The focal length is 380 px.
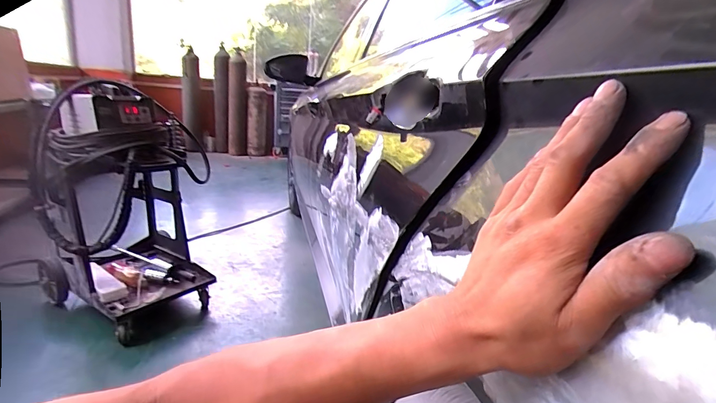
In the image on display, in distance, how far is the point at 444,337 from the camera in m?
0.226

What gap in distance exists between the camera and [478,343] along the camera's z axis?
0.219m

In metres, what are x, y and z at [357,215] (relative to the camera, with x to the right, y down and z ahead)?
(0.000, 0.025, 0.663)

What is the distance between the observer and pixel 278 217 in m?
2.784

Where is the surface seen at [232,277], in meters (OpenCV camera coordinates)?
(-0.612, 0.373, 1.874)

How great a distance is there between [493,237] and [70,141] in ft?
4.583

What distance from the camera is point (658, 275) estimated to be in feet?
0.554

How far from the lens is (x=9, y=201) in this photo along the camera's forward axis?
1855 millimetres

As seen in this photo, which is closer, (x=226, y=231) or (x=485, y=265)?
(x=485, y=265)

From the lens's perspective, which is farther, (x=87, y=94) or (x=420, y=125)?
(x=87, y=94)

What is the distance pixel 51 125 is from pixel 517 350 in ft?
5.355

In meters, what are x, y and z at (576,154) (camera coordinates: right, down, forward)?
(0.121, -0.026, 0.213)

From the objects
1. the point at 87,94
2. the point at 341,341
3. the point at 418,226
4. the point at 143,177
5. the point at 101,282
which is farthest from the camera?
the point at 143,177

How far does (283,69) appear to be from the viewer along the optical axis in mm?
1842

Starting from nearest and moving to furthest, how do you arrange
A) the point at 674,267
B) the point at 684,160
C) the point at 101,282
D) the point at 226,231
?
1. the point at 674,267
2. the point at 684,160
3. the point at 101,282
4. the point at 226,231

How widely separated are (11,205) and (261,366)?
2.246 meters

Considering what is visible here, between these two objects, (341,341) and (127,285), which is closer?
(341,341)

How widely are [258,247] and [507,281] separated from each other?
213.4cm

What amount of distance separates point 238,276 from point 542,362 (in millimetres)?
1850

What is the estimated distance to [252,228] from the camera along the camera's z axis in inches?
98.03

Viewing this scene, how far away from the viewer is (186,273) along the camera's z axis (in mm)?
1576

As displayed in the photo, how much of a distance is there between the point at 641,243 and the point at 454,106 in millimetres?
247

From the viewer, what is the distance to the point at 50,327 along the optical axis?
58.32 inches
